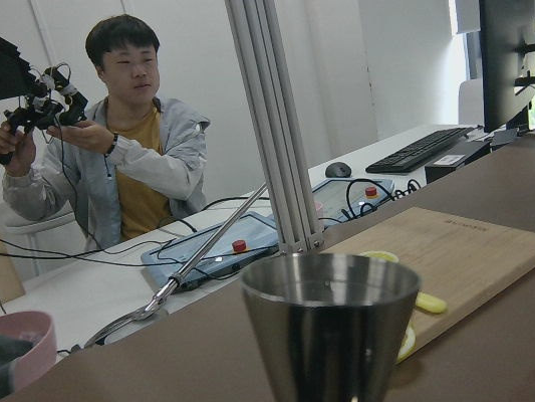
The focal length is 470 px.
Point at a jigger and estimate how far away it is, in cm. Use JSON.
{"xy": [329, 314], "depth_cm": 11.8}
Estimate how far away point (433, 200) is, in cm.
83.4
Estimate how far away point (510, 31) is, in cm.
114.0
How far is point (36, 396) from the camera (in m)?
0.508
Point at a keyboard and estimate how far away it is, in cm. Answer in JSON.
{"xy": [407, 158], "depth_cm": 141.3}
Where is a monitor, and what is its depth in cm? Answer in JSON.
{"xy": [510, 42], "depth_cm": 114.6}
